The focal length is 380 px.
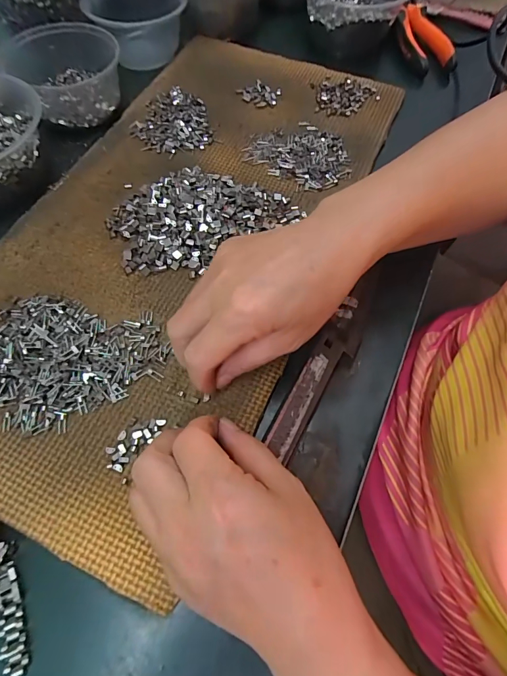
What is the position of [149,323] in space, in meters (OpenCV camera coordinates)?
(-0.079, -0.012, 0.284)

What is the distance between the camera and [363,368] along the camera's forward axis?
28.3 centimetres

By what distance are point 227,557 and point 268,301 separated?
0.400 ft

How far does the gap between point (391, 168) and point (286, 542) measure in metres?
0.234

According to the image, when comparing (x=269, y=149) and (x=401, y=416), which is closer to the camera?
(x=401, y=416)

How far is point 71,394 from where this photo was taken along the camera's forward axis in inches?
10.06

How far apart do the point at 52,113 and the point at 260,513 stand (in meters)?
0.414

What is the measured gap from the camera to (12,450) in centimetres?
24.5

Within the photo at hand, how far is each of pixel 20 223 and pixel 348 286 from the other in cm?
28.9

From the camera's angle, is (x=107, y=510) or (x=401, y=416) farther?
(x=401, y=416)

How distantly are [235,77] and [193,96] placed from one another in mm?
64

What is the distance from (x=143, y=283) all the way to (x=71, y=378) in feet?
0.298

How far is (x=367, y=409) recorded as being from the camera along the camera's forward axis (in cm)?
27.1

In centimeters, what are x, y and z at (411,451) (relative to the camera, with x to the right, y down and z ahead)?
(12.6, 9.0, 30.7)

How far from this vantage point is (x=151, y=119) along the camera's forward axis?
15.02 inches

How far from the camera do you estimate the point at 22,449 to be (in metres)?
0.246

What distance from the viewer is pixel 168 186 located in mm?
327

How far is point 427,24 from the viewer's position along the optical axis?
45.3 cm

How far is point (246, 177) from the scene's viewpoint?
0.353m

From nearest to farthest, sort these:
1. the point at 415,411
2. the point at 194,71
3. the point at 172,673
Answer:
1. the point at 172,673
2. the point at 415,411
3. the point at 194,71

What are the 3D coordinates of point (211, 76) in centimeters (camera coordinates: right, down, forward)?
(-4.7, -29.7, 40.9)

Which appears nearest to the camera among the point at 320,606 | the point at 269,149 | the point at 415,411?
the point at 320,606
